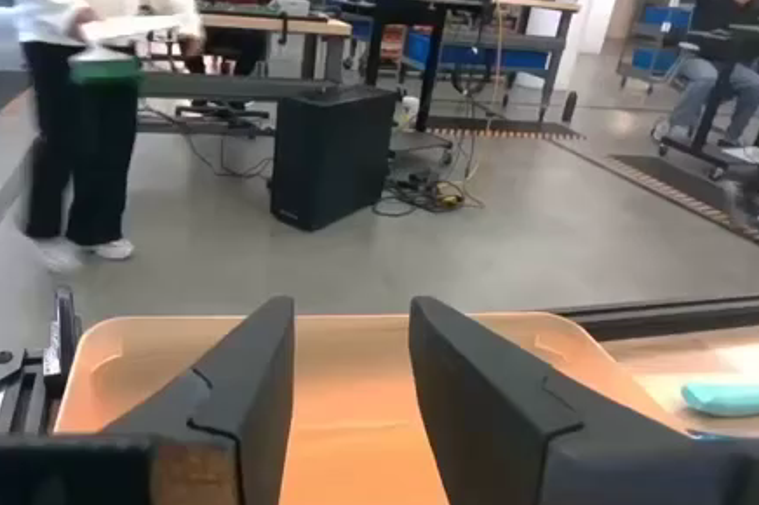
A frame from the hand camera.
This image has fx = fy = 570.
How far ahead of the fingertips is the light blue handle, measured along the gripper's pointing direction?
0.185 meters.

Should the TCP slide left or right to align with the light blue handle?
Right.

